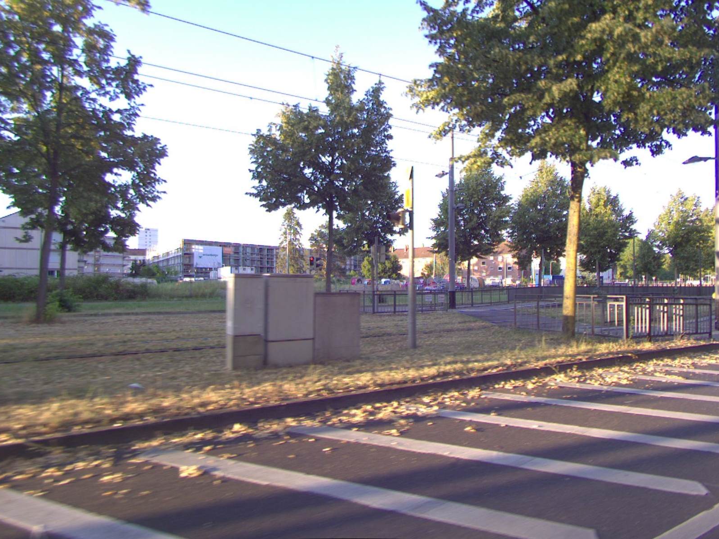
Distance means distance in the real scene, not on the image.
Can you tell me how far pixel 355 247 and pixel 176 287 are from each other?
16.2m

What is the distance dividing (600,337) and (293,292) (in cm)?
664

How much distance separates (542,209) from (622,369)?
140 feet

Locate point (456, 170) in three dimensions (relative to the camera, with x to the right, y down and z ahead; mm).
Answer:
(1845, -1819, 8474)

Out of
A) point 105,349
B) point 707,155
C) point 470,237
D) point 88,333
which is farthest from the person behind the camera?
point 470,237

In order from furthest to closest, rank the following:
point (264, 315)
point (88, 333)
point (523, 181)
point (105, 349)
point (523, 181), point (88, 333), point (105, 349), point (264, 315)

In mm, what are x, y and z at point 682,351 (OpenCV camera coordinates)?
(6322, 1533, 8751)

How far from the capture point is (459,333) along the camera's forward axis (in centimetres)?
1062

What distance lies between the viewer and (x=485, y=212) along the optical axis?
37492 mm

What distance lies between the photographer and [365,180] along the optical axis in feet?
61.5

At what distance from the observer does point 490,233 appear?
3725cm

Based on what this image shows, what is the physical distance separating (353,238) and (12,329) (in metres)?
23.1

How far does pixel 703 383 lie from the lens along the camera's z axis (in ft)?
20.4

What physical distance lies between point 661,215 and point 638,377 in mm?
34293

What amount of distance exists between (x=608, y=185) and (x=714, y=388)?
162 ft

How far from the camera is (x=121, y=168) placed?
15.2 metres

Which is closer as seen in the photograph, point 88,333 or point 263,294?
point 263,294

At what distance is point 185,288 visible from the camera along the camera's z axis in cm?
3769

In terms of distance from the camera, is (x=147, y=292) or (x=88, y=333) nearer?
(x=88, y=333)

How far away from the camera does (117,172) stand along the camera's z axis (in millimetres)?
14702

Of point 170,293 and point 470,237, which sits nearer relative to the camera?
point 170,293

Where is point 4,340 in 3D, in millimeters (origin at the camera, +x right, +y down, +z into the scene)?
(-7046, 1359, 8660)

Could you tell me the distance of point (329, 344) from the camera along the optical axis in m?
7.15
